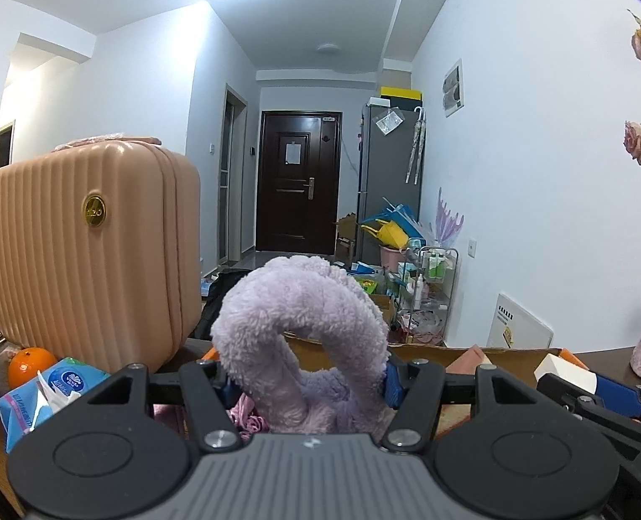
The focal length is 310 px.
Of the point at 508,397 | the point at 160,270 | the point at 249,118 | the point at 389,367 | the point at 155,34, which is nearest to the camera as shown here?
the point at 508,397

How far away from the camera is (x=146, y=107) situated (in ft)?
7.11

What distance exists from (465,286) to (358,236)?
53.40 inches

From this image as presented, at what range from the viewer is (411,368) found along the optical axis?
0.337ft

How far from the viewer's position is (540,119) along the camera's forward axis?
87.5cm

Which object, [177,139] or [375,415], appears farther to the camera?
[177,139]

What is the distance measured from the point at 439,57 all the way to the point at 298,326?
8.688 ft

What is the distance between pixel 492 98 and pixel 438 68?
1050 mm

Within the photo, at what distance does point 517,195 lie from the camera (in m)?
1.10

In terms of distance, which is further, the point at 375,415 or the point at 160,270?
the point at 160,270

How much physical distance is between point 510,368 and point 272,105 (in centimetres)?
461.5

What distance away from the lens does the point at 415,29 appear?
7.237 ft

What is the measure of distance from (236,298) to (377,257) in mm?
2709

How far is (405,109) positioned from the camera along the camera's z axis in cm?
258.3

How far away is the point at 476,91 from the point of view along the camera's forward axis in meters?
1.42

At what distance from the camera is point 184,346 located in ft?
1.15

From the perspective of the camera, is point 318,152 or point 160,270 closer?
point 160,270

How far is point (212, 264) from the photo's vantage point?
3.14m

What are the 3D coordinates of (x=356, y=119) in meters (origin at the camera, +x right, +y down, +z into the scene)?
(0.511, -1.993, 4.109)

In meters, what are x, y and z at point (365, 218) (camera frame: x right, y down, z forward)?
(0.395, -0.365, 2.752)

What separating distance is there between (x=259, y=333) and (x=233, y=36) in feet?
12.37

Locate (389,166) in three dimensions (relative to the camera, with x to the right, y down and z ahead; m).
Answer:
(0.610, -0.825, 2.650)

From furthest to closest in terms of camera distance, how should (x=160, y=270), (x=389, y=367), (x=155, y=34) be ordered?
(x=155, y=34) → (x=160, y=270) → (x=389, y=367)
